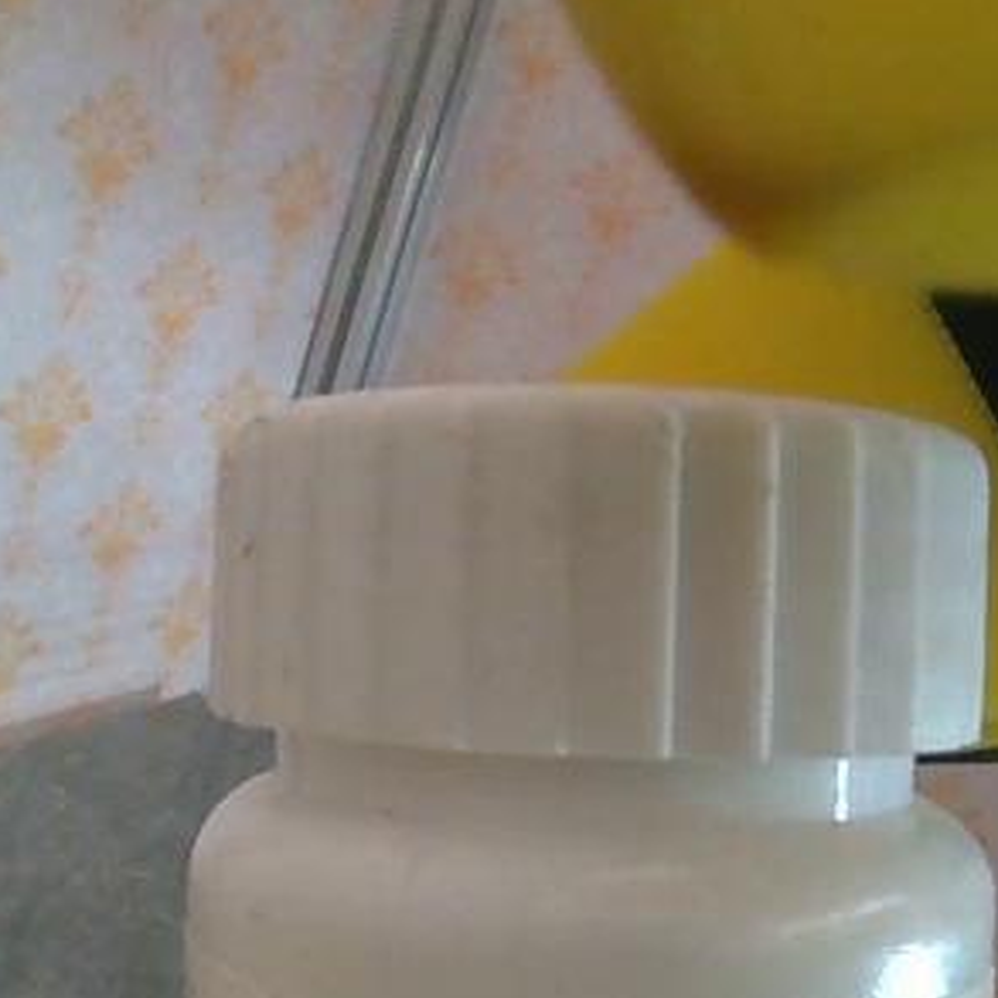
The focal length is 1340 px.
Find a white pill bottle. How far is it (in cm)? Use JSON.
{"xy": [590, 982], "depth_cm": 5.4}
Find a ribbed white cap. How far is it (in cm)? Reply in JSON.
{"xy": [611, 590], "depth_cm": 5.5}
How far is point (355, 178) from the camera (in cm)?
75.1
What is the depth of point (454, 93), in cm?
73.7
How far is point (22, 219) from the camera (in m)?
0.56
